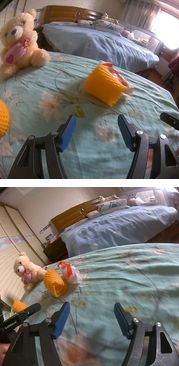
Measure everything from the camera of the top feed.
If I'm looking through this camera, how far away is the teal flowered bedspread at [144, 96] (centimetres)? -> 23.6 centimetres.
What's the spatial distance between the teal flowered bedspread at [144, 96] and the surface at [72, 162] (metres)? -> Close to 0.263 metres.
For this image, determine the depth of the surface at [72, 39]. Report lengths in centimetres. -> Roughly 44.0 centimetres.
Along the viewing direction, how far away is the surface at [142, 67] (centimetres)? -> The surface at [142, 67] sits about 73.6 centimetres away.
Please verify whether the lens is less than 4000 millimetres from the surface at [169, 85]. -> Yes.
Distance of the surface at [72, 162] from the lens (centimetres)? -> It's 9.5 centimetres away.
